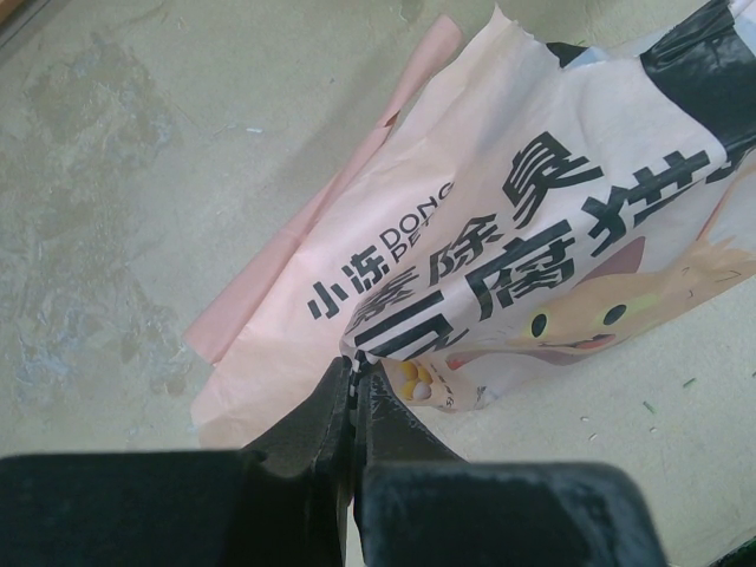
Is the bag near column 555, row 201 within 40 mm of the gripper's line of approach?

No.

